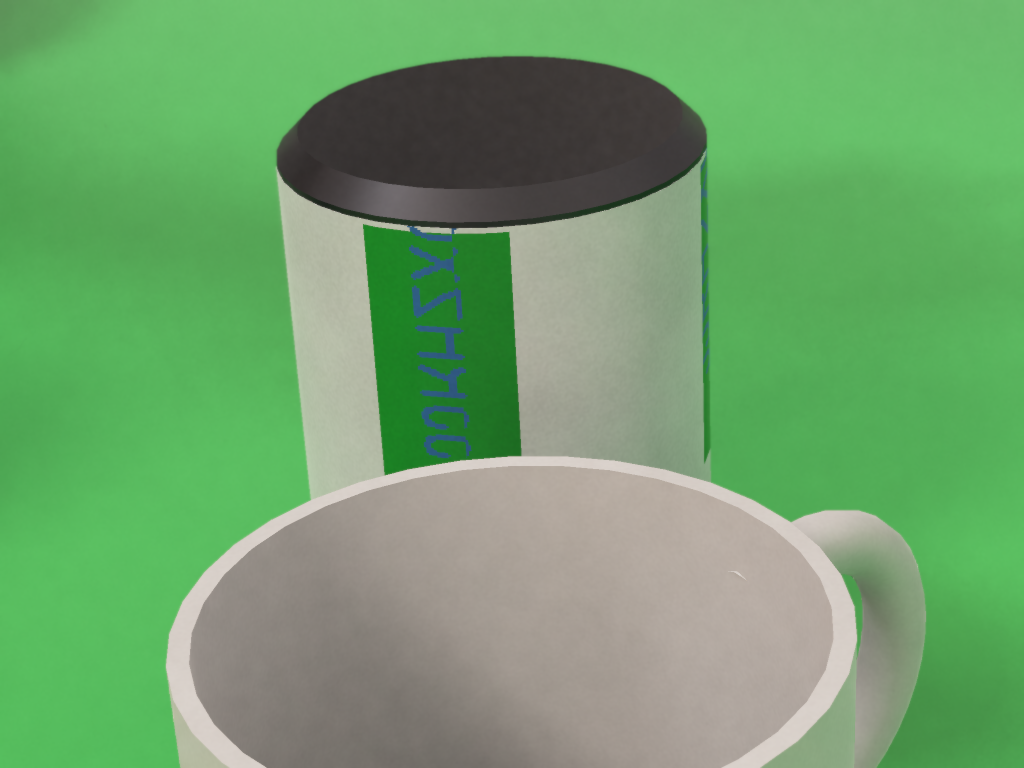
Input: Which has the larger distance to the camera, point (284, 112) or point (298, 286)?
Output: Point (284, 112)
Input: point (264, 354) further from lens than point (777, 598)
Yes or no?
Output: Yes
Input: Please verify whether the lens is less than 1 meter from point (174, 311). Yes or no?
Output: Yes
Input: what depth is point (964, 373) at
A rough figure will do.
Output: 0.53 meters
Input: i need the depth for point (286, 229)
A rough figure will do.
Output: 0.38 meters
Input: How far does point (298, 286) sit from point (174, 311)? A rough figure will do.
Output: 0.21 meters
